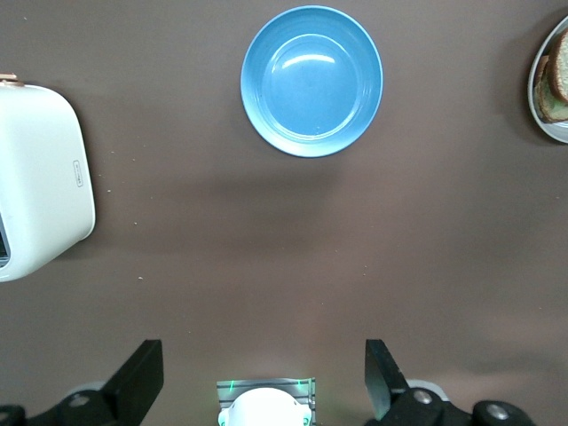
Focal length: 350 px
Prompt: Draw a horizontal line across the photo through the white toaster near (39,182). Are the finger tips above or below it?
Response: In the photo, the finger tips are below the white toaster near (39,182).

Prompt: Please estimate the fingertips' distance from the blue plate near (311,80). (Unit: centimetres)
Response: About 41.9 cm straight-line.

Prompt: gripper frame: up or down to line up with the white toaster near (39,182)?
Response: You'd move up.

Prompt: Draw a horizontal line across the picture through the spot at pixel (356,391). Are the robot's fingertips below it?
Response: No.

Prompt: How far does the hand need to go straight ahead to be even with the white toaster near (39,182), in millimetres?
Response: The white toaster near (39,182): 250 mm.

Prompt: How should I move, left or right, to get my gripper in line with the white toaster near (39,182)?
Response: Left for the white toaster near (39,182).

